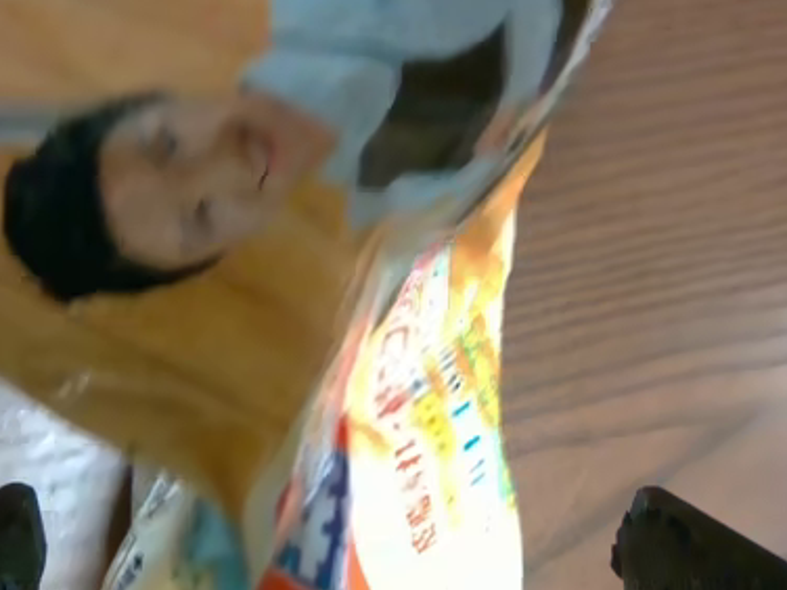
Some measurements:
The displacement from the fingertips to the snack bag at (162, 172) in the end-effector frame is 1.4 centimetres to the left, 5.4 centimetres up and 1.1 centimetres back.
